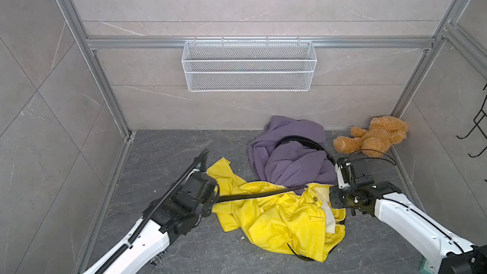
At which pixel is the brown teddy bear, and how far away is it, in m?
(383, 133), 1.109 m
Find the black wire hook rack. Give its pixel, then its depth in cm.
(485, 128), 78.6 cm
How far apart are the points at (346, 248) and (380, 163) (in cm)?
41.9
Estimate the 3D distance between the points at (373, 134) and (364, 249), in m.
0.463
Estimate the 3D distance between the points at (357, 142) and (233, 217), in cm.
58.6
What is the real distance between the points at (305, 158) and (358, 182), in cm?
35.5
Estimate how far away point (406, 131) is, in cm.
113.1
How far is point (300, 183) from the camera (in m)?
0.959
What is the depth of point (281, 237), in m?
0.875
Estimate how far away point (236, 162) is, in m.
1.121
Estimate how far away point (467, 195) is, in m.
0.826
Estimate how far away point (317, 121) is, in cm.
123.6
